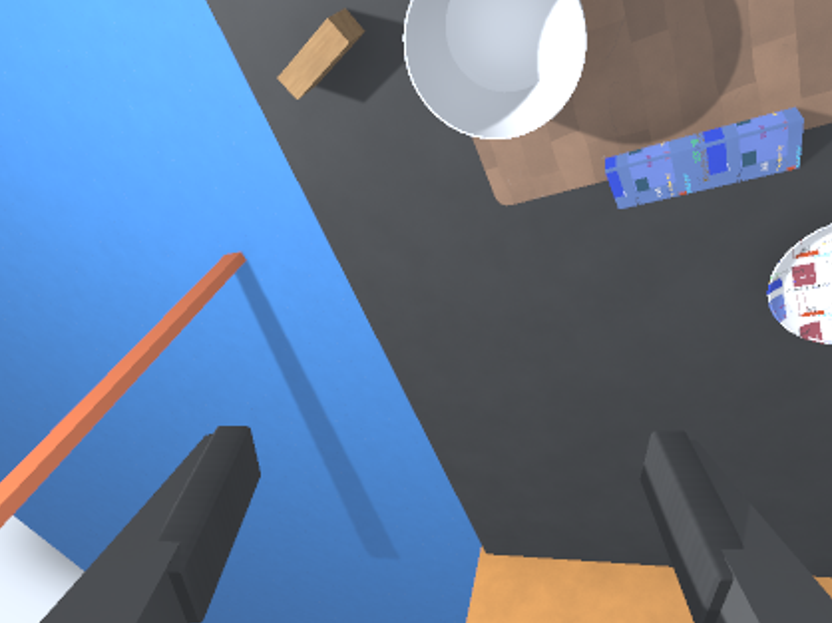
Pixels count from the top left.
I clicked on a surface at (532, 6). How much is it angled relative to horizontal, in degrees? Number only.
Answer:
0
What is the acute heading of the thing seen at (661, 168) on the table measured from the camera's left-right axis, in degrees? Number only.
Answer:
25
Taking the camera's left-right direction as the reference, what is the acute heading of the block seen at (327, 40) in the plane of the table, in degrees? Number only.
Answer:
45
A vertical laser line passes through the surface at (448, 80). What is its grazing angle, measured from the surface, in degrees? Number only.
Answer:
19
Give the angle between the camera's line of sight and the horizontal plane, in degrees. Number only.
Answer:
47
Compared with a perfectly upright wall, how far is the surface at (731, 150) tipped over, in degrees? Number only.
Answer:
65
